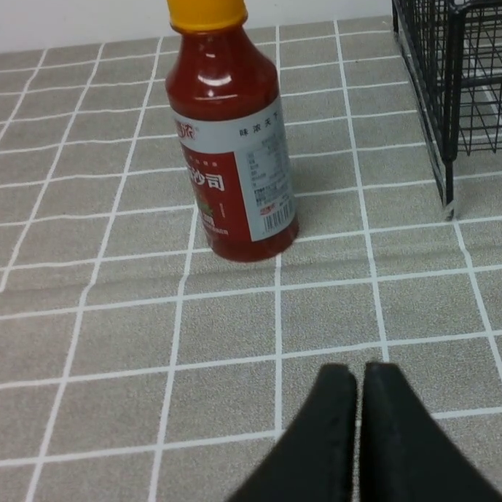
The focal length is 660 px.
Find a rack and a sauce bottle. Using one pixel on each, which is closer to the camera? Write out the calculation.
Rack: at (496, 29), depth ≈ 51.8 cm
Sauce bottle: at (224, 96), depth ≈ 26.9 cm
Depths: 26.9 < 51.8
Closer: sauce bottle
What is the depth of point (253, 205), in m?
0.310
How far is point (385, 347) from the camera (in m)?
0.292
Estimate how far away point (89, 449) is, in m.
0.261
